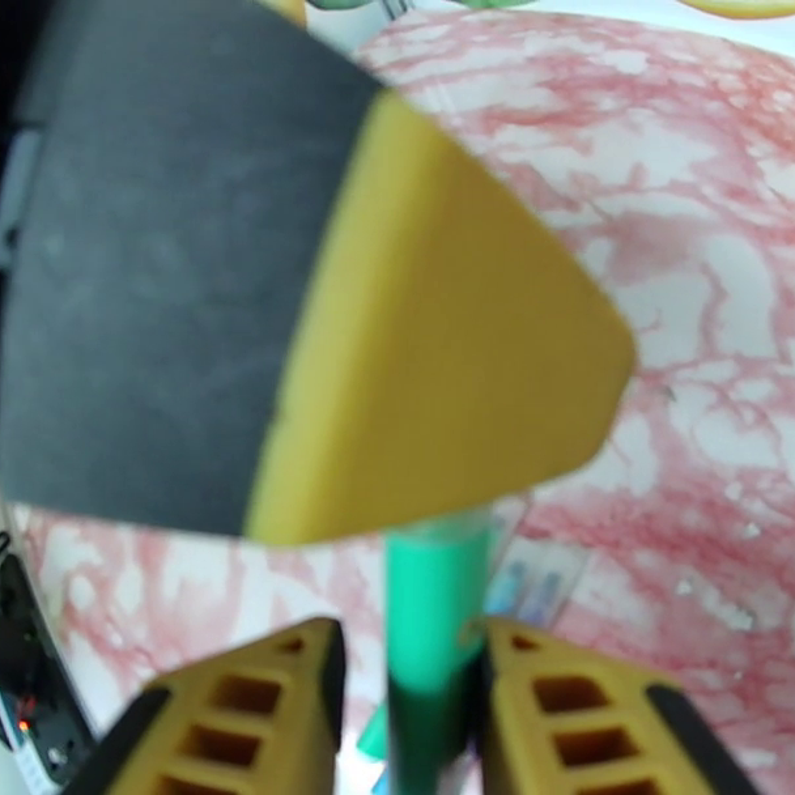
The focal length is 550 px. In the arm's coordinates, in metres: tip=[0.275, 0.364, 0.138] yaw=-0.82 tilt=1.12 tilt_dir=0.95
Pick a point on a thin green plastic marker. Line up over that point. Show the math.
Thin green plastic marker: pixel (438, 556)
Going straight down, the gripper lands at: (423, 647)
Gap right in the picture ≈ 0.015 m
Gap up in the picture ≈ 0.008 m
Picture right, in the arm's axes = (cos(yaw), sin(yaw)) = (cos(-0.82), sin(-0.82)) = (0.682, -0.731)
Picture up, in the arm's axes = (-sin(yaw), cos(yaw)) = (0.731, 0.682)
Move = gap right × picture right + gap up × picture up = 0.015 × (0.682, -0.731) + 0.008 × (0.731, 0.682) = (0.016, -0.006) m
New position = tip + move = (0.275, 0.364) + (0.016, -0.006) = (0.291, 0.358) m
Distance to move = √(0.016² + (-0.006)²) = 0.017 m
Lined up before the move (within 0.02 m)? 0.017 < 0.02, so yes
